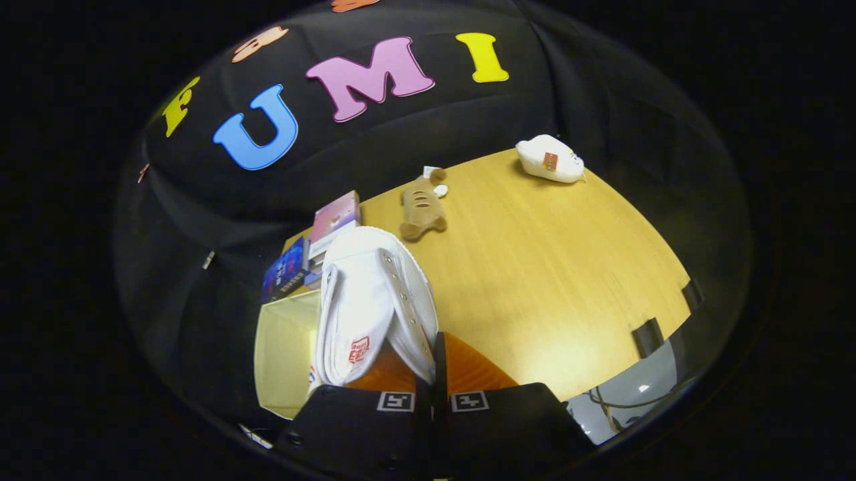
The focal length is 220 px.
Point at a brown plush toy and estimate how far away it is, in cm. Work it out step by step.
Location: (423, 209)
Edges: (403, 205), (440, 205)
Size in pixels = 440 − 403 = 37 px
Real size ≈ 9.9 cm
Distance from the camera = focal length × real size / size in pixels = 220 × 9.9 / 37 = 58.9 cm
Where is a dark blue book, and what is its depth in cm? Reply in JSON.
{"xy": [286, 272], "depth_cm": 55.8}
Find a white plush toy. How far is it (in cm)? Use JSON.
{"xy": [551, 161], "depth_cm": 43.6}
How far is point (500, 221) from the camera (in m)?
0.510
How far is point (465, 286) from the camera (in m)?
0.426
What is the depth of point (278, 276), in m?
0.576
